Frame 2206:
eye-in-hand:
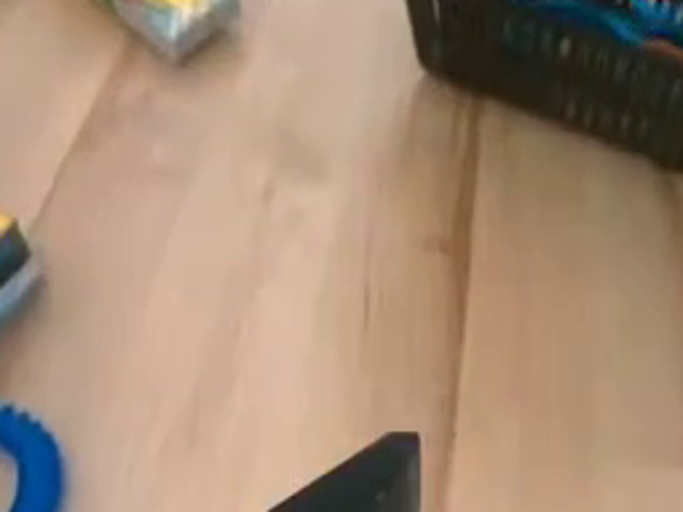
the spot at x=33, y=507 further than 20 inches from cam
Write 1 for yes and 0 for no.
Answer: 0
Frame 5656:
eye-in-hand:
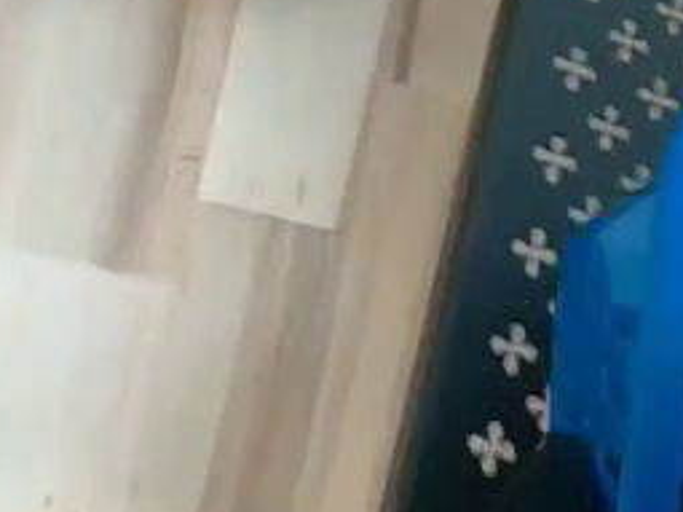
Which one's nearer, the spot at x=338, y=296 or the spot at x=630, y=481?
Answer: In the comparison between the spot at x=338, y=296 and the spot at x=630, y=481, the closer to the camera is the spot at x=630, y=481.
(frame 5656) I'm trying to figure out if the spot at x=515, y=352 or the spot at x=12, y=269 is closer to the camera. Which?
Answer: Checking the spot at x=515, y=352 against the spot at x=12, y=269, the one with less depth is the spot at x=515, y=352.
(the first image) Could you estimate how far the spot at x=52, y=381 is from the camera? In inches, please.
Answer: Relative to the camera, the spot at x=52, y=381 sits at a depth of 10.2 inches.
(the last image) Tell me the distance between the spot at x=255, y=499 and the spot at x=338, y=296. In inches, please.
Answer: The 3D distance between the spot at x=255, y=499 and the spot at x=338, y=296 comes to 2.5 inches.
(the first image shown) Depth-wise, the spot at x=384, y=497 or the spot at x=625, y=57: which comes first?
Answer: For the spot at x=384, y=497 versus the spot at x=625, y=57, closer to the camera is the spot at x=384, y=497.
